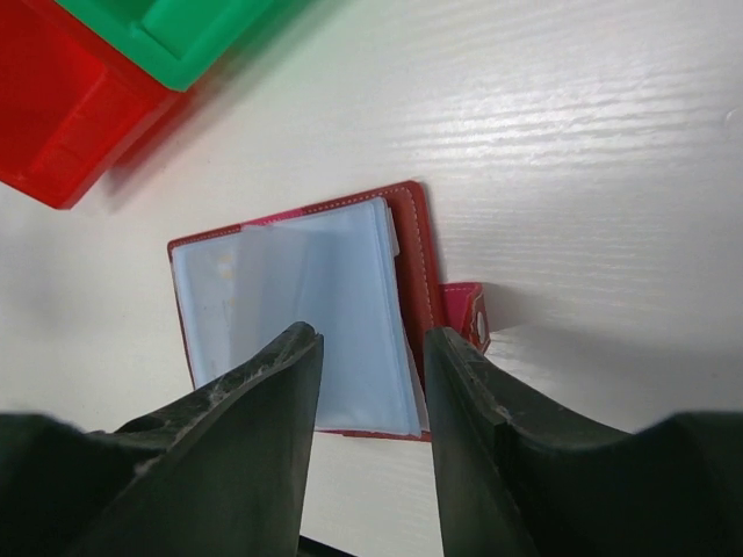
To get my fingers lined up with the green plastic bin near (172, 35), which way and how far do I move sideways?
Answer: 8.0 centimetres left
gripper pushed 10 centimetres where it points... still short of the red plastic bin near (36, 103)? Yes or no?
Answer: Yes
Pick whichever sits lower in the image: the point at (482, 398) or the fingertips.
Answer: The point at (482, 398)
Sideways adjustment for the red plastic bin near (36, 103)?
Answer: 19.5 centimetres left
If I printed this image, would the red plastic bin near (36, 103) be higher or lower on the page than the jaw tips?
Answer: Higher
